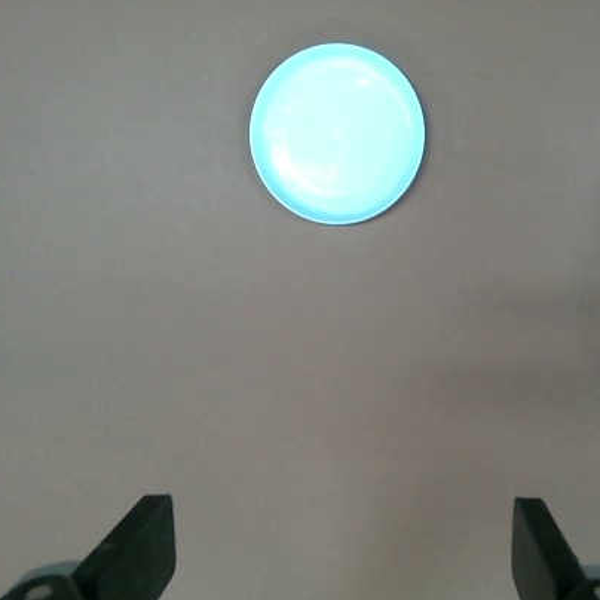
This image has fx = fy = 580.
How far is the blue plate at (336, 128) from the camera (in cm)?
59.6
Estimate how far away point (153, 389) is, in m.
0.676
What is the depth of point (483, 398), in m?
0.667
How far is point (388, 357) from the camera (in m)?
0.662
